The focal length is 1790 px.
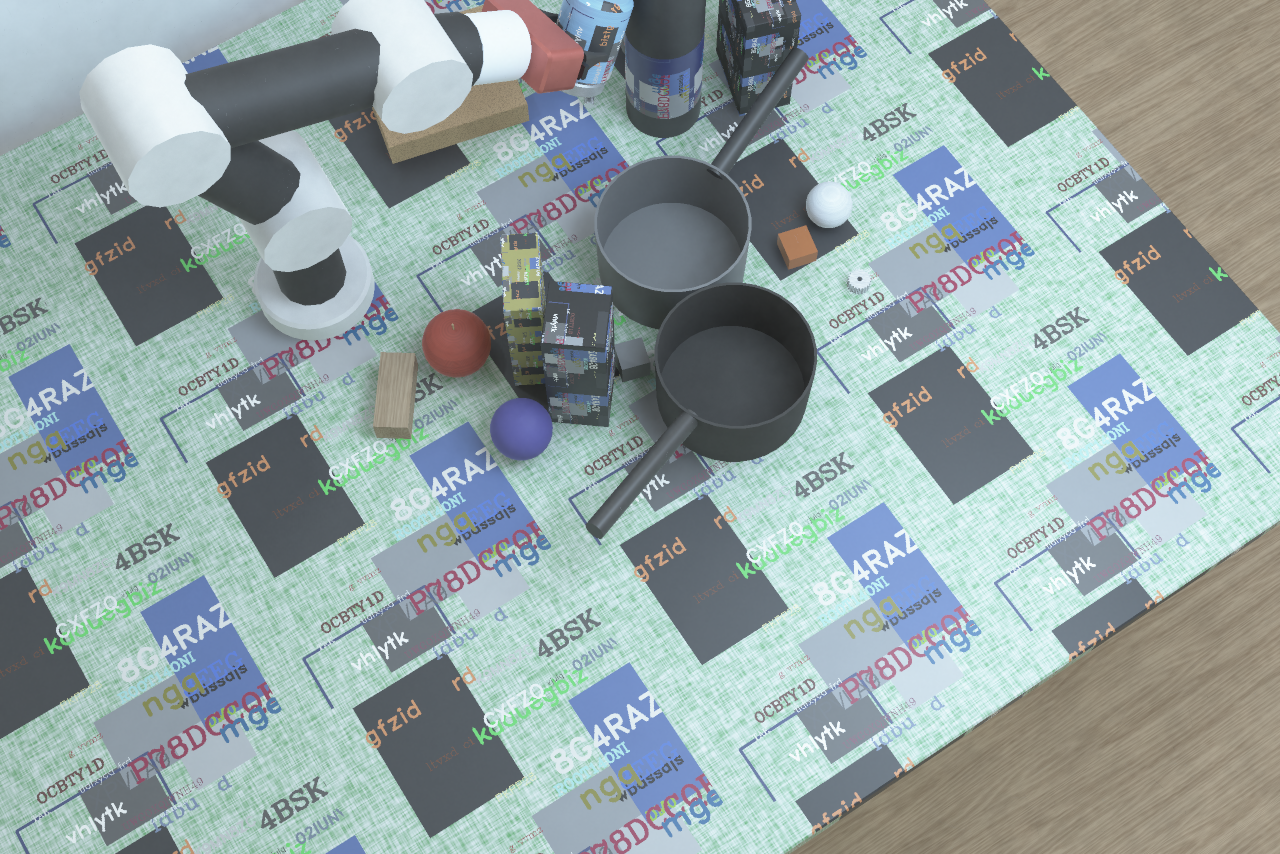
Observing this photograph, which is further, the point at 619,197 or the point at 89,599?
the point at 619,197

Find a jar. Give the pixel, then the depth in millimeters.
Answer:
(595, 36), 1836 millimeters

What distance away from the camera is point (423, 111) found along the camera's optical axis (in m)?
1.721

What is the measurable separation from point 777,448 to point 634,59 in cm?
45.6

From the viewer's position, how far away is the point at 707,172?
196.8cm

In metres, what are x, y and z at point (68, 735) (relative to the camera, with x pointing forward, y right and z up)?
(1.800, -0.576, -0.311)

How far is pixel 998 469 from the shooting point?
6.276 ft

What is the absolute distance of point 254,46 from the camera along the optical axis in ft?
7.007

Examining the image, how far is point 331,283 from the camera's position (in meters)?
1.935

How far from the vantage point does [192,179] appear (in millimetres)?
1622

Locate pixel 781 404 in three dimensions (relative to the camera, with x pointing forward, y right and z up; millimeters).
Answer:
(1940, 154, 24)

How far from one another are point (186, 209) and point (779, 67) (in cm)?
69.3

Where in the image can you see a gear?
(859, 281)

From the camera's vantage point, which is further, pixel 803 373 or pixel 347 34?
pixel 803 373

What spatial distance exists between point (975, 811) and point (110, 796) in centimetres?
130.9

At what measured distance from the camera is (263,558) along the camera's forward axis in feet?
6.152

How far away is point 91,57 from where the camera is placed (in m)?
2.072

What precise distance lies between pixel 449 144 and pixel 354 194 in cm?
12.5

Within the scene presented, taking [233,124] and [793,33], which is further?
[793,33]
